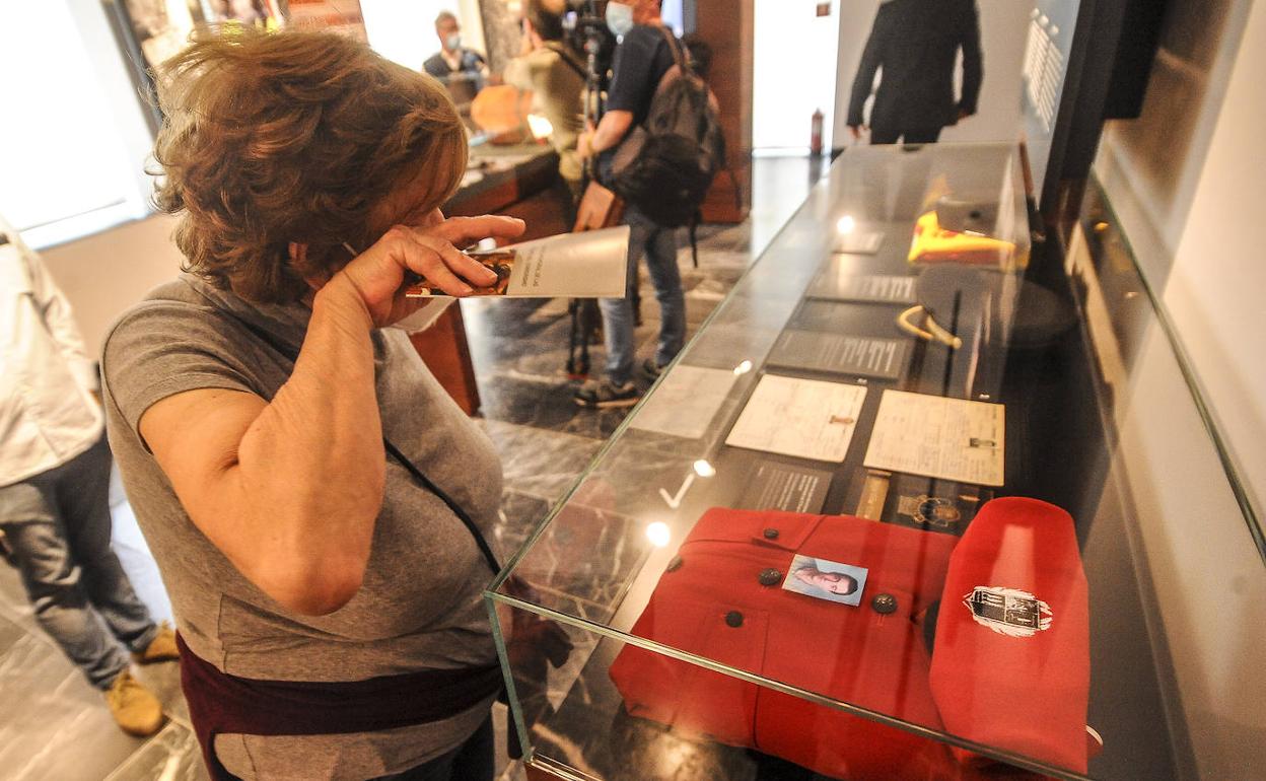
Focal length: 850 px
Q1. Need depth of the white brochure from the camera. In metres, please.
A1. 0.84 meters

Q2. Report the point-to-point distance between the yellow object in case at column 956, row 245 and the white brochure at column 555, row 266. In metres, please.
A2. 1.11 meters

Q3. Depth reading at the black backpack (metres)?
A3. 2.33 meters

